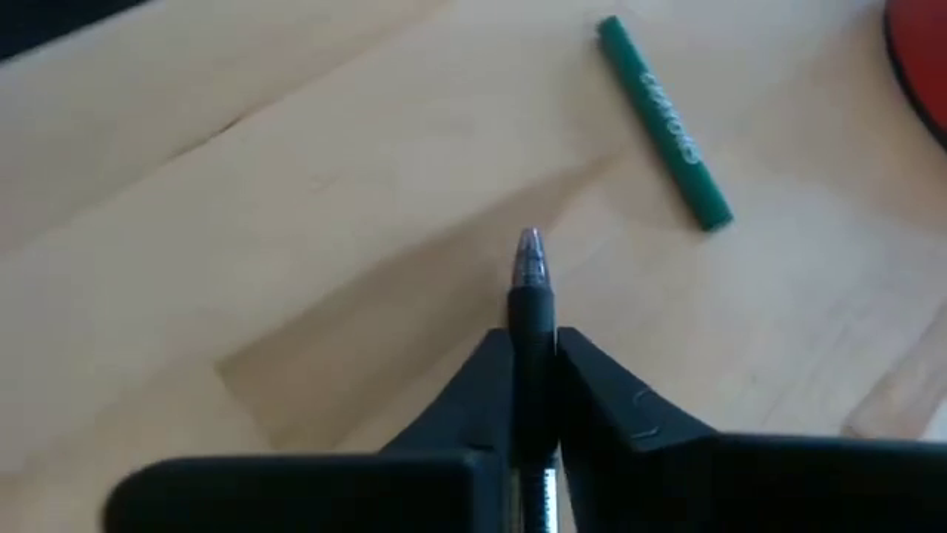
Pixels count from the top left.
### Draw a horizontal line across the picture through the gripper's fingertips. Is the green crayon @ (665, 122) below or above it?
above

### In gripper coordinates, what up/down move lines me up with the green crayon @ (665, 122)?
0.05 m up

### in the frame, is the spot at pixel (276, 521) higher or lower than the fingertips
lower

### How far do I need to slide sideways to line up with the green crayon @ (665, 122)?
0.03 m right

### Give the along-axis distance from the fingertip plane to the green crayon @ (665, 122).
0.02 m

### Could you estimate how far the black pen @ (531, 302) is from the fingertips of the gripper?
0.03 m

